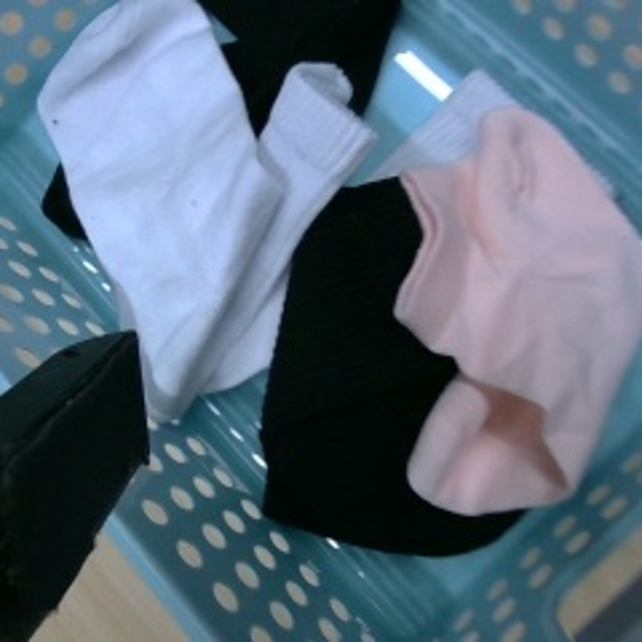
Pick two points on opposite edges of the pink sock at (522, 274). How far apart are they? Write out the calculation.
Actual size ≈ 13.4 cm
Edges: (509, 105), (541, 505)
Size in pixels = sqrt((541 - 509)^2 + (505 - 105)^2) = 401 px
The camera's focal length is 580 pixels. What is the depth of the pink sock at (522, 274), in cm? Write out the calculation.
Distance from the camera = focal length * actual size / size in pixels = 580 * 13.4 / 401 = 19.4 cm
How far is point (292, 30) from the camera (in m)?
0.23
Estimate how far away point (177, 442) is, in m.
0.20
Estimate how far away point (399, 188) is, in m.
0.21
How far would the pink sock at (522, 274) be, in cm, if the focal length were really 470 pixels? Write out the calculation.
Distance from the camera = focal length * actual size / size in pixels = 470 * 13.4 / 401 = 15.7 cm
